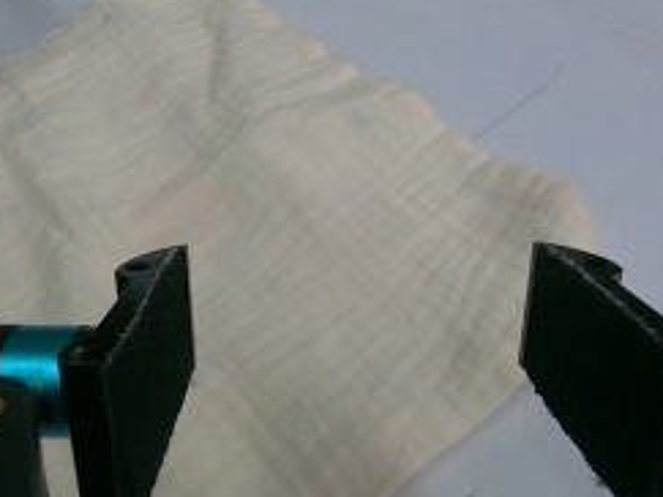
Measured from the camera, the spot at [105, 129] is 0.261 meters away.
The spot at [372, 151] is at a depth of 0.248 meters.
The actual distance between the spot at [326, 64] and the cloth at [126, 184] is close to 0.110 meters.
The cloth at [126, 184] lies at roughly 0.240 meters from the camera.
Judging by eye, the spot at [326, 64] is 0.284 meters from the camera.
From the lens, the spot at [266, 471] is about 0.171 meters away.
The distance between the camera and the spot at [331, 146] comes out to 0.250 meters.
